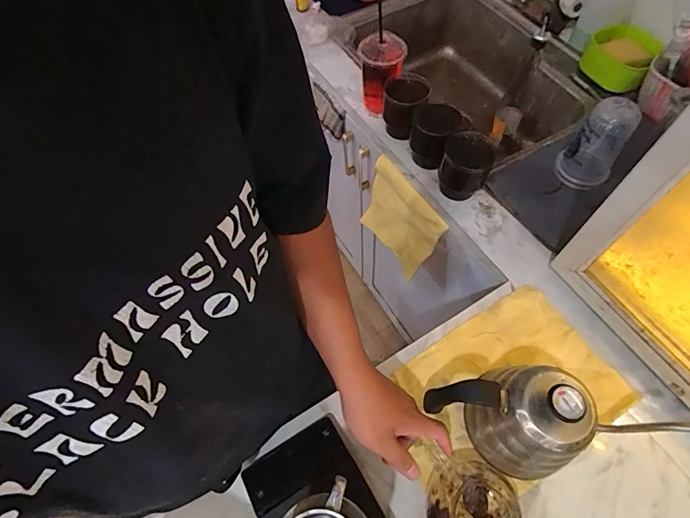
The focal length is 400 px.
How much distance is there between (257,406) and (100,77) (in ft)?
1.051

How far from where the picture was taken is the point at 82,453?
261mm

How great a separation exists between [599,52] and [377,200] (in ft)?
1.765

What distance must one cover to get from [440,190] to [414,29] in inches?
29.17

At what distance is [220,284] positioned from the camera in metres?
0.277

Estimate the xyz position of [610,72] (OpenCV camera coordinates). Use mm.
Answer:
(541, -378, 809)

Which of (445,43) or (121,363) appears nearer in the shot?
(121,363)

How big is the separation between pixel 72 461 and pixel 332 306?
248mm

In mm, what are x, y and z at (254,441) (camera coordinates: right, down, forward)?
(-93, 186, 406)

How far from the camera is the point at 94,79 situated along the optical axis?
332mm

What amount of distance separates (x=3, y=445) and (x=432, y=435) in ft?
1.229

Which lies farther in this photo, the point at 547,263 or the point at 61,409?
the point at 547,263

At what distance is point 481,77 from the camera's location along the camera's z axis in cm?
110.8

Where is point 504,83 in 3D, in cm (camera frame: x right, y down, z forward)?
(42.1, -46.3, 105.0)

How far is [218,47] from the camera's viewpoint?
31.1 cm

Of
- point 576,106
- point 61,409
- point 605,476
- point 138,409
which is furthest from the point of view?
point 576,106

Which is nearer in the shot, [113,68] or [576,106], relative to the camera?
[113,68]

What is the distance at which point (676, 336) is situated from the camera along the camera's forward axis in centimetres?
48.4

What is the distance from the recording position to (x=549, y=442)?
0.404 m

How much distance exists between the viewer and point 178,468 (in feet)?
1.096

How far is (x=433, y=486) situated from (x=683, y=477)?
12.10 inches

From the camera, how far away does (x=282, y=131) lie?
351 millimetres

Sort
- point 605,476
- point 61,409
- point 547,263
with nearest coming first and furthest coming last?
point 61,409 → point 605,476 → point 547,263
